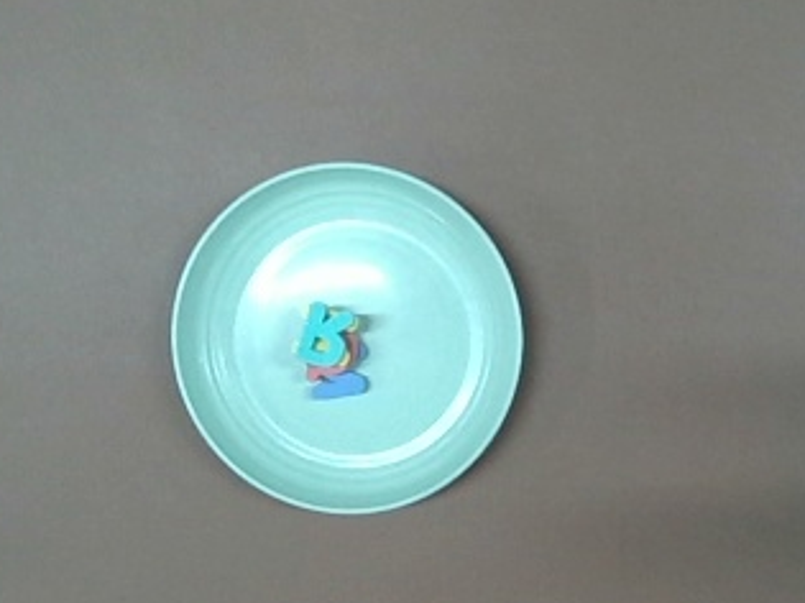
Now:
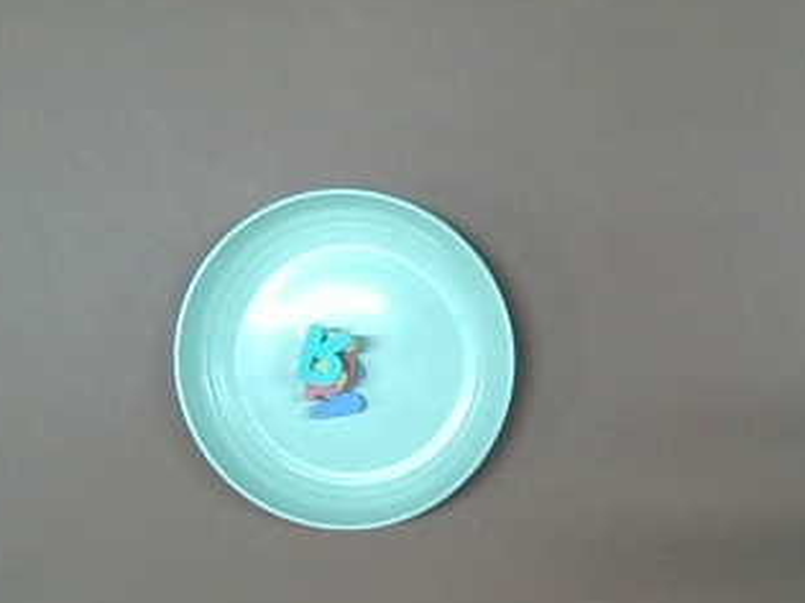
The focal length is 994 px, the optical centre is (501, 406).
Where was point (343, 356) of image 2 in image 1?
[346, 335]
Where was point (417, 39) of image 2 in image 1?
[424, 6]
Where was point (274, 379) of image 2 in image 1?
[275, 359]
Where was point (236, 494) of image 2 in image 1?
[236, 476]
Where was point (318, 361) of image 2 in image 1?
[320, 341]
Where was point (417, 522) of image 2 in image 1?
[422, 505]
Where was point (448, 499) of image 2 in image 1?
[453, 482]
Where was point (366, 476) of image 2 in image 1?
[369, 458]
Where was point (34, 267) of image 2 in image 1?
[27, 241]
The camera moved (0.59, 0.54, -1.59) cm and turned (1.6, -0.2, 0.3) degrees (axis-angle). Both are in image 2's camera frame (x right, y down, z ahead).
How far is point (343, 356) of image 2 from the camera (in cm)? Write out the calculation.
Same point in image 1: (346, 335)
Lens distortion: small
With the camera's turn undone = (346, 335) rotated by (-1.6, 0.2, -0.3) degrees = (349, 364)
Disparity in y = 364 − 356 = 8 px, too small to triangulate
Depth by eye ≈ 58.5 cm
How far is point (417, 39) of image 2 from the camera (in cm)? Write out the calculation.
Same point in image 1: (424, 6)
Lens distortion: small
With the camera's turn undone = (424, 6) rotated by (-1.6, 0.2, -0.3) degrees = (426, 38)
Disparity in x = 426 − 417 = 9 px, too small to triangulate
Depth by eye ≈ 58.7 cm
